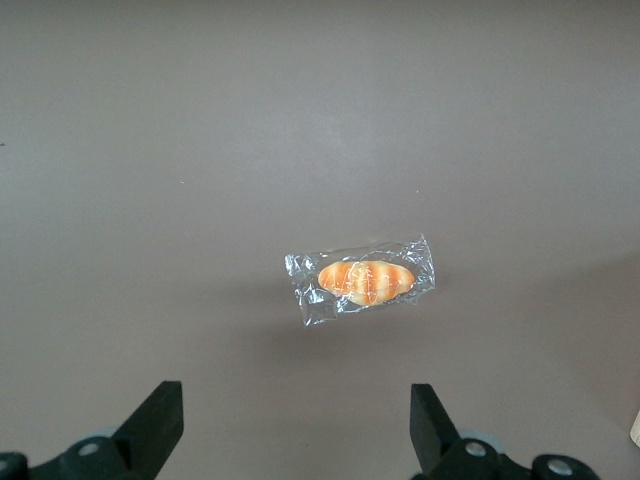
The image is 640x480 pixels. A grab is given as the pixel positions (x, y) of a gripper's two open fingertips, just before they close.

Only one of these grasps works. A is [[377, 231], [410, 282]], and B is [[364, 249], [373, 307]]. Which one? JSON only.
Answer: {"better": "B", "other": "finger_hits_object"}

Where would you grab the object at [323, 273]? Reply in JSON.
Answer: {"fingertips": [[362, 248], [374, 308]]}

